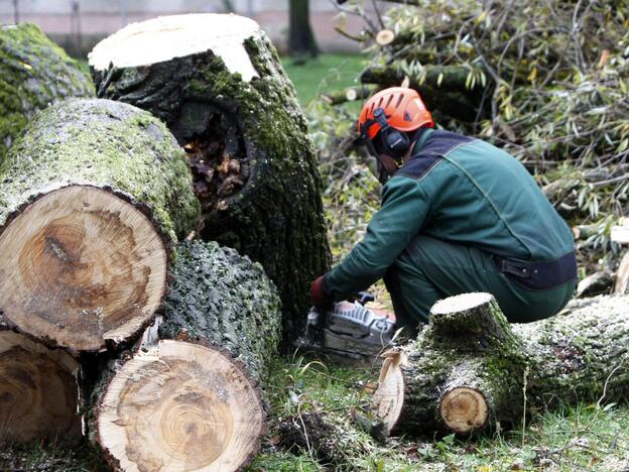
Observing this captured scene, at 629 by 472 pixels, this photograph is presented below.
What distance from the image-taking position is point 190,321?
802 centimetres

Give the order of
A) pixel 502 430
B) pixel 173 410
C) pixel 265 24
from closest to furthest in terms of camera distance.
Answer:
pixel 173 410 → pixel 502 430 → pixel 265 24

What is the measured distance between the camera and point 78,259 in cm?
687

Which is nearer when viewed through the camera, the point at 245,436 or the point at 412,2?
the point at 245,436

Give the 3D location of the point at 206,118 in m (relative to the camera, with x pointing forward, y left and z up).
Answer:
(10.25, 0.55, 0.60)

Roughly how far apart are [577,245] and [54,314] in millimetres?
7753

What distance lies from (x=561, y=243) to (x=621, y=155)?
5034 millimetres

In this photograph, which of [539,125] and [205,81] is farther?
[539,125]

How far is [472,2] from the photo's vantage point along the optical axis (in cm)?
1758

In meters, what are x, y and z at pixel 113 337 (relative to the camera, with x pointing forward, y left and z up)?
(7.08, 0.71, -0.36)

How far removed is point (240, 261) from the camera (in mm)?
9864

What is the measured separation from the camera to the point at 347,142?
17567 millimetres

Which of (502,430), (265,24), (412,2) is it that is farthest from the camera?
(265,24)

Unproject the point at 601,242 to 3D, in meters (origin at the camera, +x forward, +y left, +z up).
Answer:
(13.81, -1.96, -0.04)

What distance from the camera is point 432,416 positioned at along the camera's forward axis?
8.55 m

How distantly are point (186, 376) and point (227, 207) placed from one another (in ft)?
10.4

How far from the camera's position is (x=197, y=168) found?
10.2m

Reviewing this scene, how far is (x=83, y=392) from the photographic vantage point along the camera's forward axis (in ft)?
24.8

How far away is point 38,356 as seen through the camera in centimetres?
779

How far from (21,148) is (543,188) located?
7181 millimetres

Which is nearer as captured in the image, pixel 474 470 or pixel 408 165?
pixel 474 470

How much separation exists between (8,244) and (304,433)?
1.85 m

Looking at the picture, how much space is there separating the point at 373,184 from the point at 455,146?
617cm
